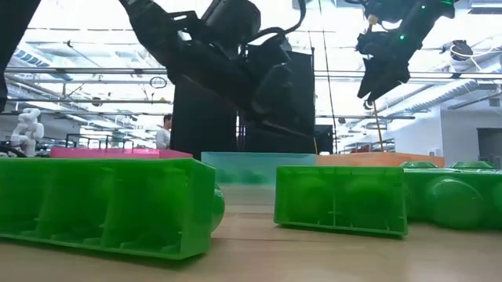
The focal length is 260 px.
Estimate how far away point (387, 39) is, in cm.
51.0
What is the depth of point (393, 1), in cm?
50.3
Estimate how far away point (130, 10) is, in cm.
36.3
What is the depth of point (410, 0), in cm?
49.9
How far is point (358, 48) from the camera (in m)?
0.550
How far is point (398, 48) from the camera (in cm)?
49.7
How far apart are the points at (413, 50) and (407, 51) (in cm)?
1.5
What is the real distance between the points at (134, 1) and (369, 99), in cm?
50.2
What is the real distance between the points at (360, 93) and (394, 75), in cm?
10.8
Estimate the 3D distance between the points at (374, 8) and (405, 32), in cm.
8.9
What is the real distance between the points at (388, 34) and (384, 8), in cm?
5.4
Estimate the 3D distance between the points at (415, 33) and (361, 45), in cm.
9.8
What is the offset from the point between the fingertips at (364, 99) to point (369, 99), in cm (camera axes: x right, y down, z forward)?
2.2, -0.4, 2.5
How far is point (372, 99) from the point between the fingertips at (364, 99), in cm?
3.5
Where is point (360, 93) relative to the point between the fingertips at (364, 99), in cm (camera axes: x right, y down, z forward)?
-2.3, -0.6, -3.3
